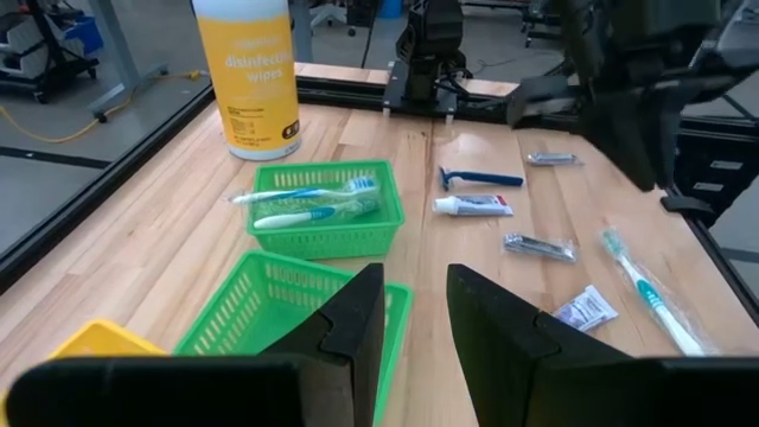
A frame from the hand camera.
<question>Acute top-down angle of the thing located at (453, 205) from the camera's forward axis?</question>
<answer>81 degrees</answer>
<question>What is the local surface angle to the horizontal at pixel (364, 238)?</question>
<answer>83 degrees</answer>
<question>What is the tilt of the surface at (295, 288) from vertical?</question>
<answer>10 degrees</answer>
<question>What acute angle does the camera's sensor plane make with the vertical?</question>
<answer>42 degrees</answer>
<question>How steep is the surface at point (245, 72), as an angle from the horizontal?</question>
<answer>89 degrees</answer>
